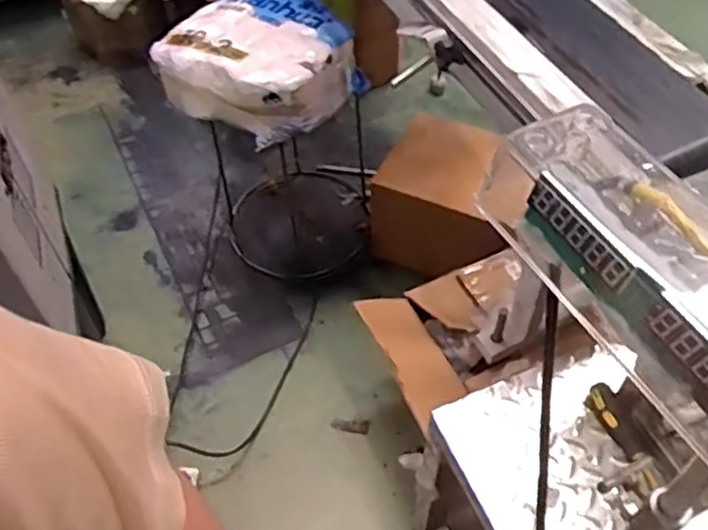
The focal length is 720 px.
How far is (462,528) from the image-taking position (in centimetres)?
124.5

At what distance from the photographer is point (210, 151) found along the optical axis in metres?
1.993

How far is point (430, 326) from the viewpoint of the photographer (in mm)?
1302

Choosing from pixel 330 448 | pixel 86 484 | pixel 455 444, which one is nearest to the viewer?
pixel 86 484

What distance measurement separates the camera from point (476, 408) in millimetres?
948

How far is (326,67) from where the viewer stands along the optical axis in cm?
135.9

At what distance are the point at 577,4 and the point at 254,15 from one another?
68.3cm

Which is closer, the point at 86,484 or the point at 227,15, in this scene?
the point at 86,484

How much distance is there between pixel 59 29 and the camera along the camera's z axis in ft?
7.233

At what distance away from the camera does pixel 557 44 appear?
0.962 metres

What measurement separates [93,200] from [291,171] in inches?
20.19

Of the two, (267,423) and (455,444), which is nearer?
(455,444)

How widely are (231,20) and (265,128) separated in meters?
0.255

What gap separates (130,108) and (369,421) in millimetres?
1183

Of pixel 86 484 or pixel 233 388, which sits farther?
pixel 233 388

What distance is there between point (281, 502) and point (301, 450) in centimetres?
11.2

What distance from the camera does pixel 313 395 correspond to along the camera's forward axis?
4.992 feet

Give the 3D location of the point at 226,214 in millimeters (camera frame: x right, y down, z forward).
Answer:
(-323, -129, 1832)

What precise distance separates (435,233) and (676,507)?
125.4 centimetres

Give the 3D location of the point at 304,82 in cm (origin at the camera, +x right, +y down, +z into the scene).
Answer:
(-9.1, -33.3, 131.6)

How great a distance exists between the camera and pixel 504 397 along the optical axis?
0.948 m

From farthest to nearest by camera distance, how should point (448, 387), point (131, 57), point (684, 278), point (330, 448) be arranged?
point (131, 57)
point (330, 448)
point (448, 387)
point (684, 278)

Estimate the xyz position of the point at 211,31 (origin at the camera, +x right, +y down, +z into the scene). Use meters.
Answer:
(-0.281, -0.460, 1.422)
